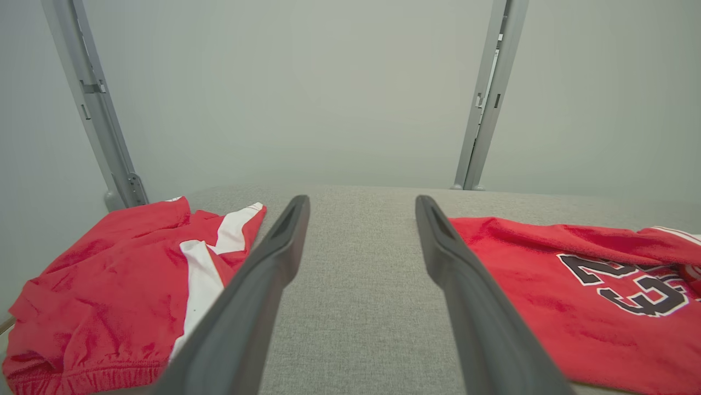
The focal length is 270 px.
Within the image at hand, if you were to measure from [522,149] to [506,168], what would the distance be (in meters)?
0.064

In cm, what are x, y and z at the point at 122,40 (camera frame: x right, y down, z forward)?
(-56.0, -36.6, 63.1)

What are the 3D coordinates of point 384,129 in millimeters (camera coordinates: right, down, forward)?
(95, -159, 716)

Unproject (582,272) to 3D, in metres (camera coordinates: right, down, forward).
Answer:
(0.256, 0.092, 0.282)

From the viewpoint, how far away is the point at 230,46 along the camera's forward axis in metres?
0.636

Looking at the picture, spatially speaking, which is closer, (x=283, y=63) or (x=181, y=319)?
(x=181, y=319)

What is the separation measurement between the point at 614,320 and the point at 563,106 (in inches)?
25.21

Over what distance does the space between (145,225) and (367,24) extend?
1.934ft

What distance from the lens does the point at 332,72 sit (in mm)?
657

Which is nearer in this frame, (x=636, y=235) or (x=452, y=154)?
(x=636, y=235)

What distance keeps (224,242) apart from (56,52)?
23.59 inches

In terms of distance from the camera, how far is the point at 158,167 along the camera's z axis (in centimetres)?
78.9

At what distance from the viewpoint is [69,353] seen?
16.9cm

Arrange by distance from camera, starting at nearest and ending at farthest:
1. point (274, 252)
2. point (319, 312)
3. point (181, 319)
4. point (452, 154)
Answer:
1. point (274, 252)
2. point (181, 319)
3. point (319, 312)
4. point (452, 154)

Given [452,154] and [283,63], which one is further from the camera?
[452,154]

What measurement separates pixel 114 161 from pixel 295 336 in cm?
86.1

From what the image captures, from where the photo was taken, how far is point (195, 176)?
0.800m

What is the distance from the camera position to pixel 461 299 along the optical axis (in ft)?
0.223

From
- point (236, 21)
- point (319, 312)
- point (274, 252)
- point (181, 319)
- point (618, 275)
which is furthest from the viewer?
point (236, 21)

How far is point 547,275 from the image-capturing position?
0.264 m

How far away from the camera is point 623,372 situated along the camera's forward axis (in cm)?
18.8

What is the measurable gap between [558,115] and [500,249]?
0.578 meters

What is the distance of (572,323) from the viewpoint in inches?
8.71
